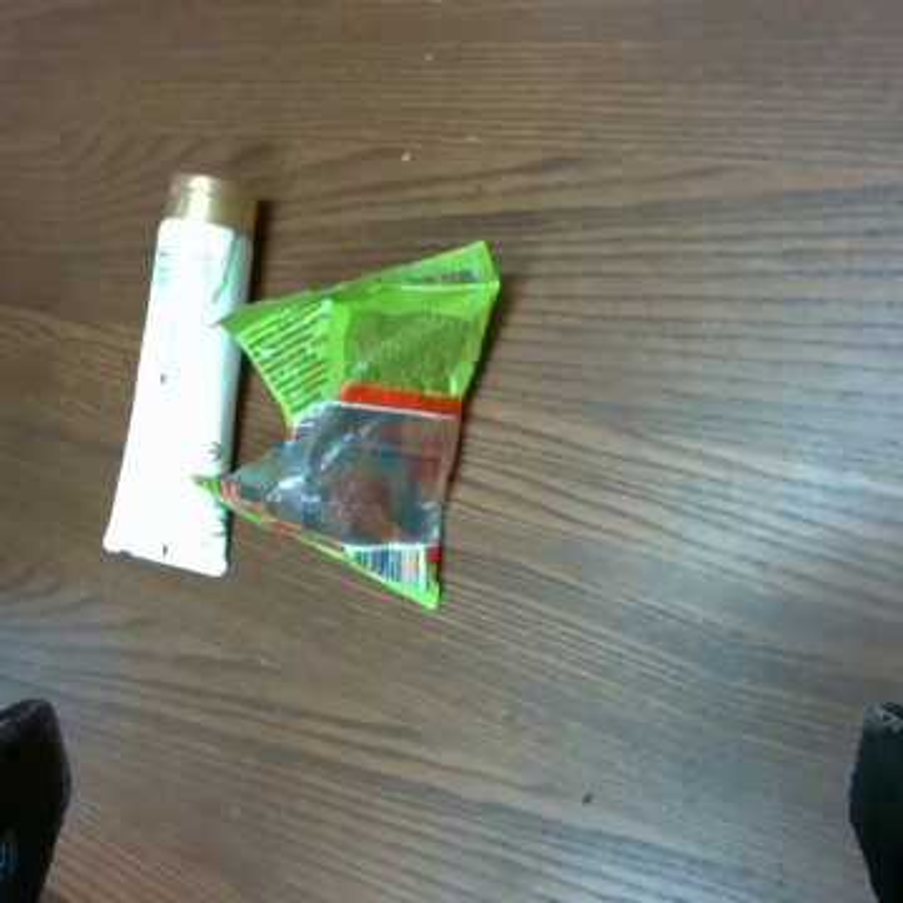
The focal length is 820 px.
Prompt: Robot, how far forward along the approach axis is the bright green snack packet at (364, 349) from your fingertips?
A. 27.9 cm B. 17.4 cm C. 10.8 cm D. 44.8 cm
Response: A

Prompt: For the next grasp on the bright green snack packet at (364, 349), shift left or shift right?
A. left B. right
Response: A

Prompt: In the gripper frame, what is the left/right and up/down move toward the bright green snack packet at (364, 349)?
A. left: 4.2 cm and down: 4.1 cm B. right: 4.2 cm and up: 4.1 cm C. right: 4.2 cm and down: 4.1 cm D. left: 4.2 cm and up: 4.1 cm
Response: A

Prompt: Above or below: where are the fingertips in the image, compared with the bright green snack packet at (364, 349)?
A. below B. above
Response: A

